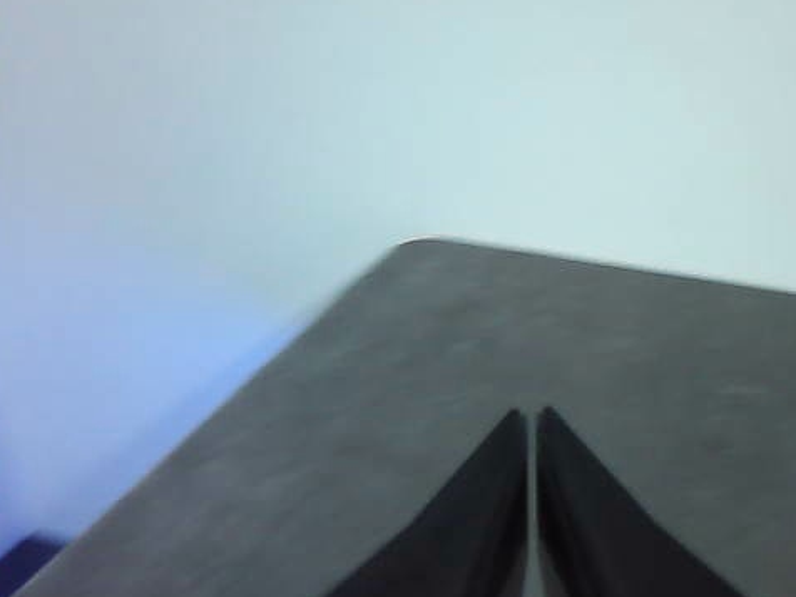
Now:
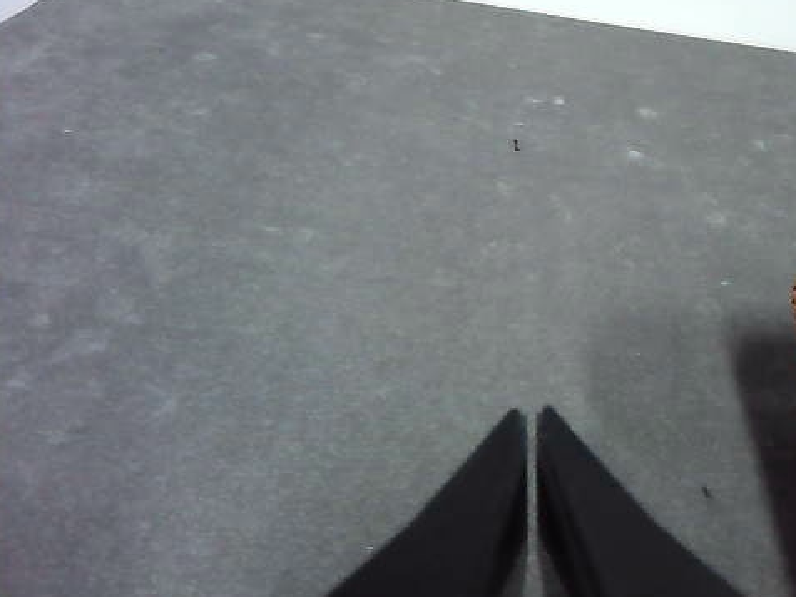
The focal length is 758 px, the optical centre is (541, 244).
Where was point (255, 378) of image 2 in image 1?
out of view
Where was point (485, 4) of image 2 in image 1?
[687, 277]
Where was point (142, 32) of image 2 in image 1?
[412, 323]
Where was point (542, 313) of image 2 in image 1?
out of view
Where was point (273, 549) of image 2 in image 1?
out of view
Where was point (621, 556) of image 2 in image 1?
on the gripper
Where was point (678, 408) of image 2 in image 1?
out of view
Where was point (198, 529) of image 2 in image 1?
out of view
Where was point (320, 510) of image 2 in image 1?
out of view
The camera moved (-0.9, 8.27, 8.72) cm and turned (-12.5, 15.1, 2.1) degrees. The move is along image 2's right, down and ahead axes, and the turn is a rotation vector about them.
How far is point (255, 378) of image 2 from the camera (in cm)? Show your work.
Same point in image 1: out of view, so can't triangulate
Estimated depth ≈ 28.4 cm
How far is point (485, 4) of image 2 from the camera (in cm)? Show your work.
Same point in image 1: (687, 277)
Lens distortion: small
Without the rotation = (687, 277) rotated by (12.5, -15.1, -2.1) degrees = (483, 108)
Shift in y = 108 − 4 = 104 px
Pixels from centre = 108 − 244 = -136 px
Depth = (focal length × move down − pixels from centre × move ahead) / shift = (758 × 8.27 − (-136) × 8.72) / 104 = (6268.66 − (-1185.92)) / 104 = 7454.58 / 104 = 71.7 cm
